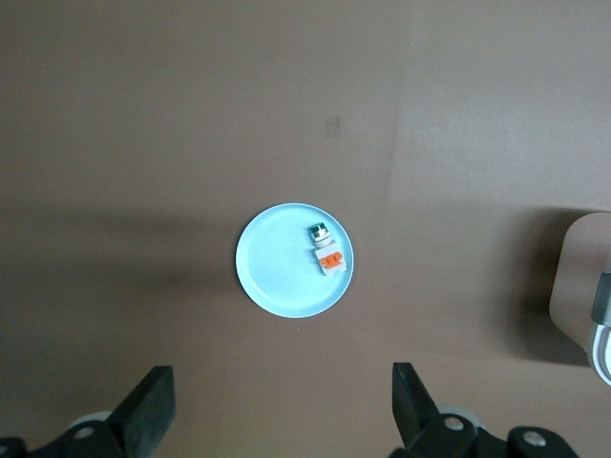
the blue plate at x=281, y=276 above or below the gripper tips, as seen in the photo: Above
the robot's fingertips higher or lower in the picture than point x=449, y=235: Lower
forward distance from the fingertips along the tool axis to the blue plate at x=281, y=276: 17 inches
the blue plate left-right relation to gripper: Left
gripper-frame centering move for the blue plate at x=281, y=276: 1 inch to the left, 2 inches down
